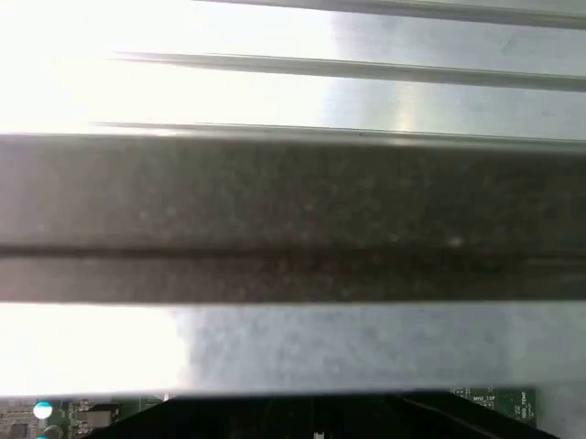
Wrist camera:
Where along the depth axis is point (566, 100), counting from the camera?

22.8 centimeters

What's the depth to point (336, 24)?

21.6 centimeters

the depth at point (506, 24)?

22.7 centimeters

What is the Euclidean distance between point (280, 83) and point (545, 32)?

17.3 centimeters

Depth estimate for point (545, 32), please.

22.8 centimeters

